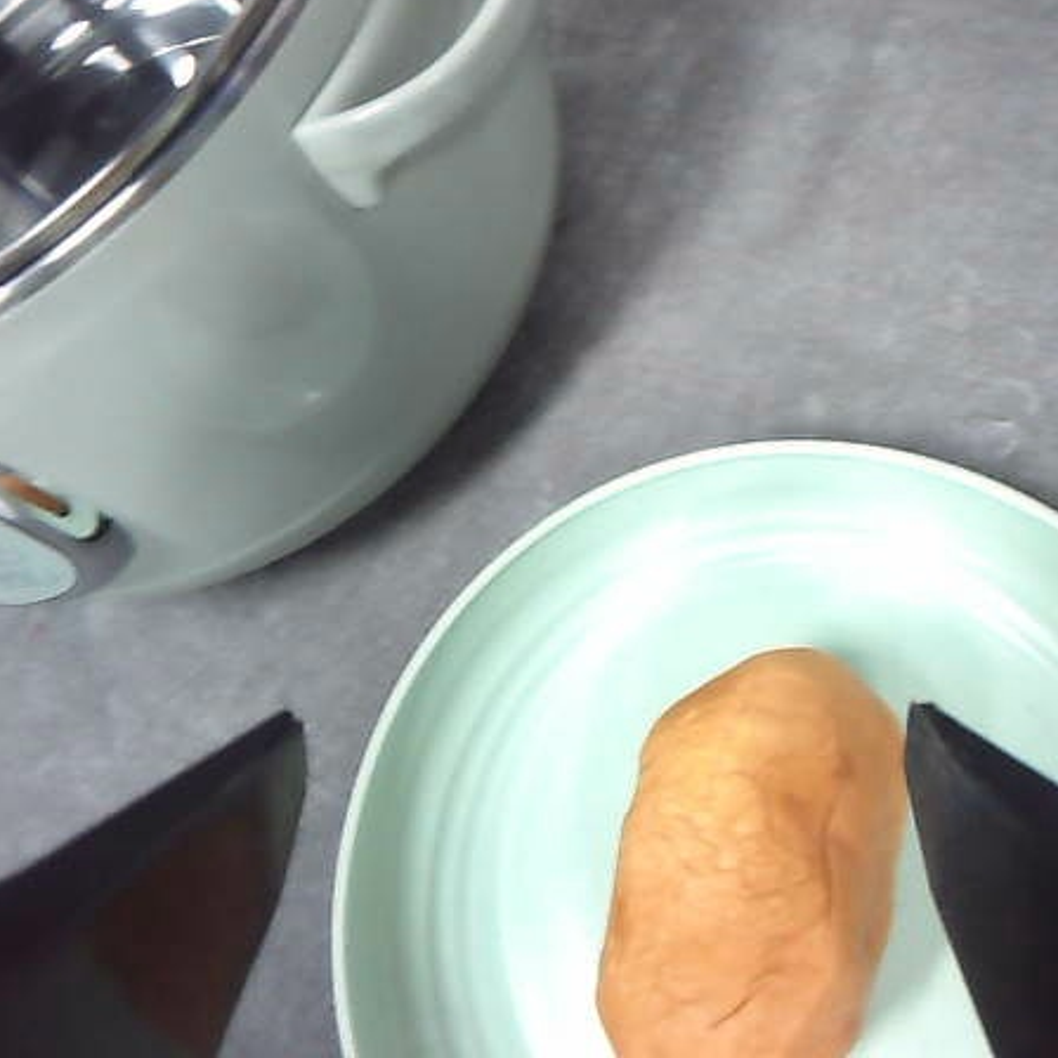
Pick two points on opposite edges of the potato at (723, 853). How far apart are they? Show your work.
Physical size ≈ 5.3 cm
Endpoints: (622, 837), (894, 882)
Size in pixels = √((894 - 622)² + (882 - 837)²) = 276 px
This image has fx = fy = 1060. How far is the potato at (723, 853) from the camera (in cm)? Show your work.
Depth = focal length · physical size / size in pixels = 1060 · 5.3 / 276 = 20.4 cm
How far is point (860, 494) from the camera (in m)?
0.255
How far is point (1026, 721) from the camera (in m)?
0.237
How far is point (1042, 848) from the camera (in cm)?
9.3
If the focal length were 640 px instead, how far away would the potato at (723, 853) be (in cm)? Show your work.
Depth = focal length · physical size / size in pixels = 640 · 5.3 / 276 = 12.3 cm
